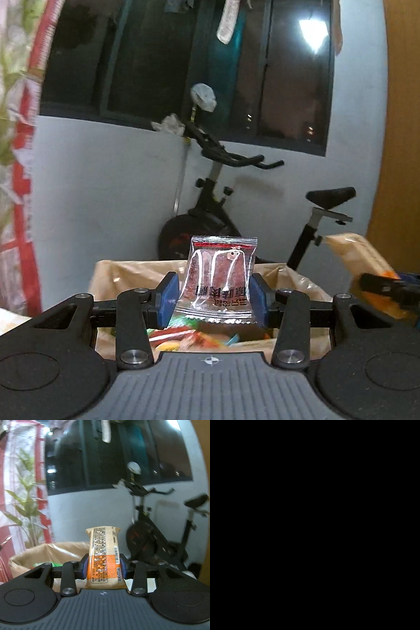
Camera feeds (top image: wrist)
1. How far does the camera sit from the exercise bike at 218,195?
Around 143.9 centimetres
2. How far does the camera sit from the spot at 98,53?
Around 115.5 centimetres
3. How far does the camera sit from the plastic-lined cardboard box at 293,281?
Around 38.5 centimetres
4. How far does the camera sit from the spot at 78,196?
Around 111.7 centimetres
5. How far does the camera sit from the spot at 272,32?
Around 151.5 centimetres
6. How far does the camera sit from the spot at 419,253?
Around 61.4 centimetres
